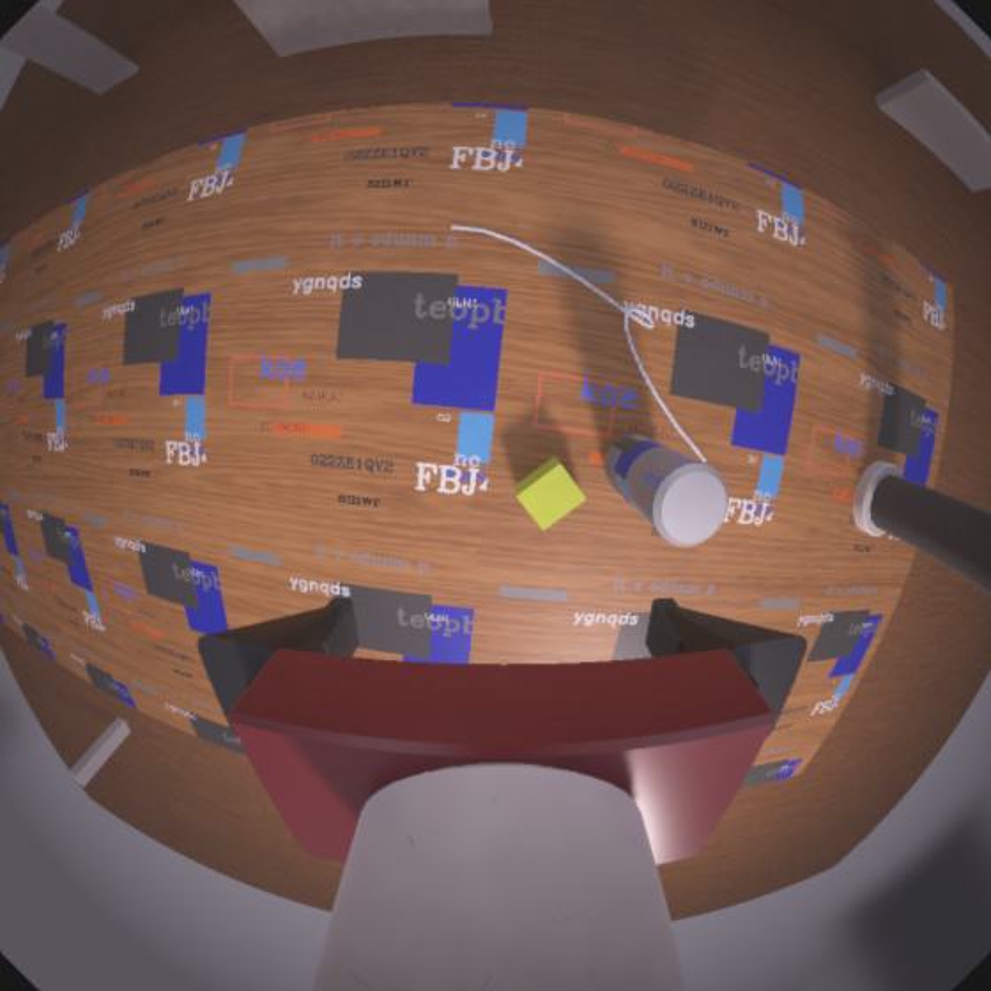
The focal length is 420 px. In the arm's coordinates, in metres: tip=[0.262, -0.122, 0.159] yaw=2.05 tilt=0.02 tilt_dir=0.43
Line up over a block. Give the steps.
Block: pixel (549, 492)
Going straight down, the gripper lands at: (502, 475)
Error right in the picture ≈ 0.037 m
Error up in the picture ≈ -0.006 m
Picture right, in the arm's axes = (cos(yaw), sin(yaw)) = (cos(2.05), sin(2.05)) = (-0.461, 0.887)
Picture up, in the arm's axes = (-sin(yaw), cos(yaw)) = (-0.887, -0.461)
Move = error right × picture right + error up × picture up = 0.037 × (-0.461, 0.887) + (-0.006) × (-0.887, -0.461) = (-0.012, 0.036) m
New position = tip + move = (0.262, -0.122) + (-0.012, 0.036) = (0.250, -0.086) m
Length of the move = √((-0.012)² + 0.036²) = 0.038 m
Lined up already (within 0.02 m)? 0.038 ≥ 0.02, so no
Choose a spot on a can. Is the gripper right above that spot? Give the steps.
Can: pixel (668, 489)
Going straight down, the gripper lands at: (502, 475)
Error right in the picture ≈ 0.096 m
Error up in the picture ≈ 0.022 m (measured in the arm's xy plane; from this camera angle, the point appears below the landing spot)
Picture right, in the arm's axes = (cos(yaw), sin(yaw)) = (cos(2.05), sin(2.05)) = (-0.461, 0.887)
Picture up, in the arm's axes = (-sin(yaw), cos(yaw)) = (-0.887, -0.461)
Move = error right × picture right + error up × picture up = 0.096 × (-0.461, 0.887) + 0.022 × (-0.887, -0.461) = (-0.064, 0.075) m
New position = tip + move = (0.262, -0.122) + (-0.064, 0.075) = (0.198, -0.047) m
Length of the move = √((-0.064)² + 0.075²) = 0.099 m
Lined up (within 0.02 m)? 0.099 ≥ 0.02, so no
